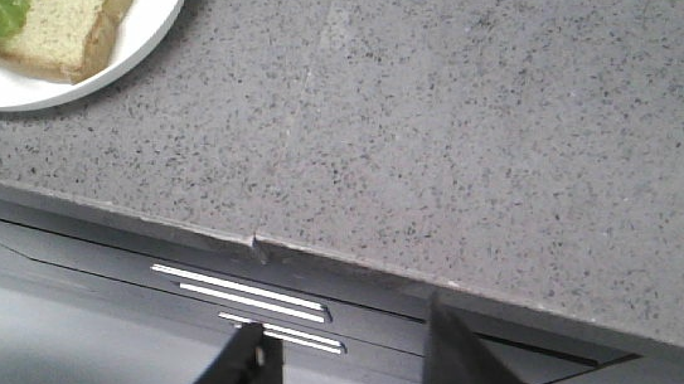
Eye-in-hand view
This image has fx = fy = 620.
> With x right, y forward, z up as the camera axes, give the position of the bread relative to the gripper's fingertips in centimeters.
(-14.1, 20.2, 11.1)
